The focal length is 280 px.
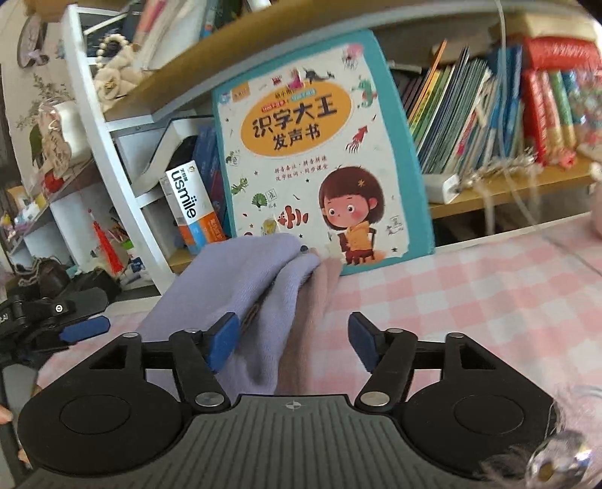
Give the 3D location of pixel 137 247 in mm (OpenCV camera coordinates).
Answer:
(-262, -5, 429)

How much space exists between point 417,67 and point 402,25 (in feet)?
0.563

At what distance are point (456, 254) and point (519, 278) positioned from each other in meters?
0.075

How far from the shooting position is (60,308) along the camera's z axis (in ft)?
0.442

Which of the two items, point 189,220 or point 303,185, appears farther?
point 189,220

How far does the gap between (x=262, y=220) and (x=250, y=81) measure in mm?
193

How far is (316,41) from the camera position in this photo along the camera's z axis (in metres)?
0.326

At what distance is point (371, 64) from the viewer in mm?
260

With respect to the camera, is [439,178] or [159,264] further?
[159,264]

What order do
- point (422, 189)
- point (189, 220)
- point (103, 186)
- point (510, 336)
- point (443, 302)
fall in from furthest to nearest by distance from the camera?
point (103, 186)
point (189, 220)
point (422, 189)
point (443, 302)
point (510, 336)

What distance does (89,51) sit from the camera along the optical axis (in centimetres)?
30.0

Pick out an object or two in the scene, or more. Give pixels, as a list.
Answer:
- lavender knit garment (241, 278)

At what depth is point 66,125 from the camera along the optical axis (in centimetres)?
35.7

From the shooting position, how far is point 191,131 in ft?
1.308

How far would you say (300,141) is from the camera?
31.2 cm

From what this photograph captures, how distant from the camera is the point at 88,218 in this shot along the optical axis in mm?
688

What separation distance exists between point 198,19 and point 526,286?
528 mm

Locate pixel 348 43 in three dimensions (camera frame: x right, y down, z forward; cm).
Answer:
(6.9, -24.9, 26.5)
